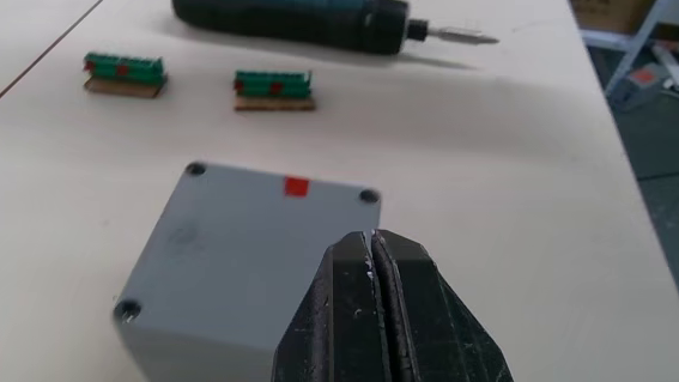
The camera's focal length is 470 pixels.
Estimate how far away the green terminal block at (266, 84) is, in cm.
28.2
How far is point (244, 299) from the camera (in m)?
0.139
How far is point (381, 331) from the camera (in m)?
0.065
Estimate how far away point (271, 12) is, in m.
0.328
